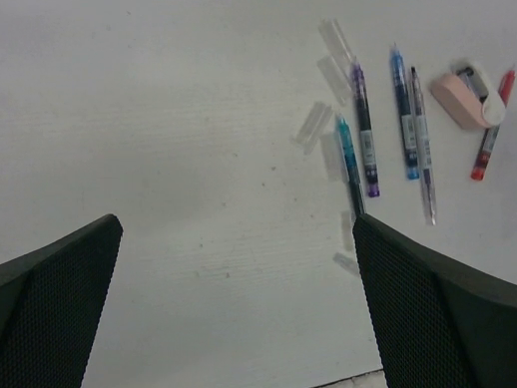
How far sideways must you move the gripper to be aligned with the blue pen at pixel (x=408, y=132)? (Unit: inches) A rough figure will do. Right 6in
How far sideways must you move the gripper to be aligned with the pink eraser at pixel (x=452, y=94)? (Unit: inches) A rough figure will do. Right 7in
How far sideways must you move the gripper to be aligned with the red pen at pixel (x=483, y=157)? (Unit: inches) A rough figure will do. Right 9in
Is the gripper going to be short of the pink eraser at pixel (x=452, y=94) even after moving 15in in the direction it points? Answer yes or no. No
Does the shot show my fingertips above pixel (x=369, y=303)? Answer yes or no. Yes
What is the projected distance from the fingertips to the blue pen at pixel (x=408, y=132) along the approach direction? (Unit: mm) Around 178mm
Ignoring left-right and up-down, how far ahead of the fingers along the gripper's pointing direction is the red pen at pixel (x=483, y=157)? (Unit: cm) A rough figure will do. Around 18cm
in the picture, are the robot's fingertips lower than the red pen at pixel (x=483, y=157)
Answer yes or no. Yes
